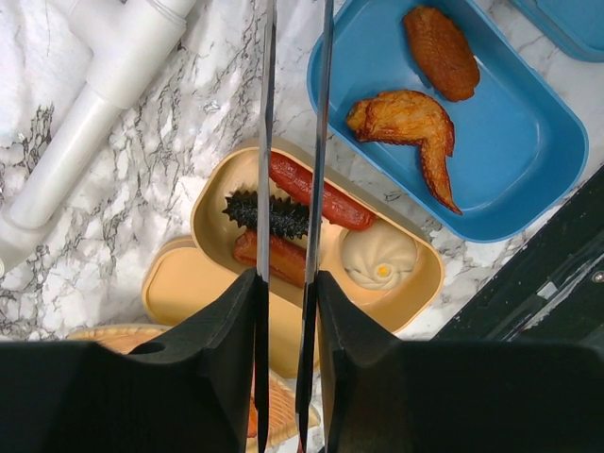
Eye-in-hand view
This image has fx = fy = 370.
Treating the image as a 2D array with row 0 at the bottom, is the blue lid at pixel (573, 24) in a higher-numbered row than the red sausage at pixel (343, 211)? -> yes
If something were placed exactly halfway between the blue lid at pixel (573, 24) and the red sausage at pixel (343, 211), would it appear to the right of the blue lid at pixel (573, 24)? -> no
